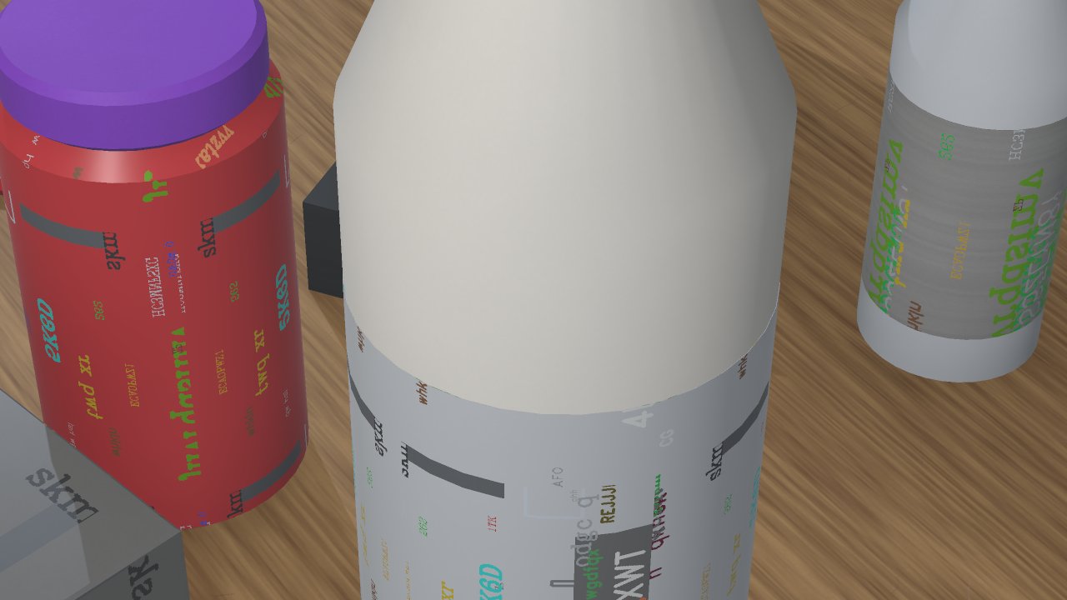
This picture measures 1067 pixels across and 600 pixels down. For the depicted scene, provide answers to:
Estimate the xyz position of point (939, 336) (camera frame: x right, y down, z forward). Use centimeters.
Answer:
(10.7, 1.0, 58.1)

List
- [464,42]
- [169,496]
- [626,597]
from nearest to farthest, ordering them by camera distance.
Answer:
1. [464,42]
2. [626,597]
3. [169,496]

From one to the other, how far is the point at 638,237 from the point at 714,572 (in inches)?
3.42

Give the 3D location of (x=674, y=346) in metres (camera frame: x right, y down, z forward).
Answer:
(0.023, 0.007, 0.352)

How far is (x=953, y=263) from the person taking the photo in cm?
56.6

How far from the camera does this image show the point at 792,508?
1.812 feet

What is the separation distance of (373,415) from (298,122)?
315mm

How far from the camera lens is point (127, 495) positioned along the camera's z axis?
453mm

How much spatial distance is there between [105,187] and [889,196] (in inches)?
8.20

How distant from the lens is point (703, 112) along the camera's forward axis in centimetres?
33.5

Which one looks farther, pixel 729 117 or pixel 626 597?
pixel 626 597

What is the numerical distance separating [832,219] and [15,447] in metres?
0.273

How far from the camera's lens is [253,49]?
18.79 inches

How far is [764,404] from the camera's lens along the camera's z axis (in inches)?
15.34

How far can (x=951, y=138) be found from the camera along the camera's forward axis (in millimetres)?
544

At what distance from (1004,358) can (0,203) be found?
0.292m

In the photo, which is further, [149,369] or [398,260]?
[149,369]

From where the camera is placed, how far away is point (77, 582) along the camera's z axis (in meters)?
0.434

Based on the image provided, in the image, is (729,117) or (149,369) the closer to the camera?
(729,117)

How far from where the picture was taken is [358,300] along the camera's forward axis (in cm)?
36.8

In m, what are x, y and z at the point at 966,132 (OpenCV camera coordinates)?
(0.106, -0.041, 0.541)

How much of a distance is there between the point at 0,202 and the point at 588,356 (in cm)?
34.5

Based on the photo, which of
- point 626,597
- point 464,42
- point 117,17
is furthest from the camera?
point 117,17
